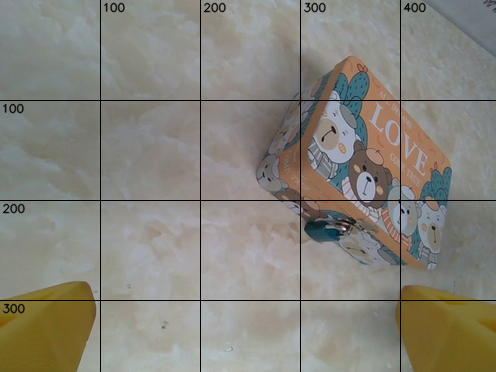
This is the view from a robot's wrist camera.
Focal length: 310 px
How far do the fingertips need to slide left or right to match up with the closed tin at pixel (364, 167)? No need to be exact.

Right by 10 cm

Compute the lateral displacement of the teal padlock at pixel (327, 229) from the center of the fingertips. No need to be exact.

Right by 8 cm

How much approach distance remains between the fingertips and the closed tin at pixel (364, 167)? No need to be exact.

~16 cm

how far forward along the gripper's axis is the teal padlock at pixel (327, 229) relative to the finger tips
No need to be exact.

~17 cm

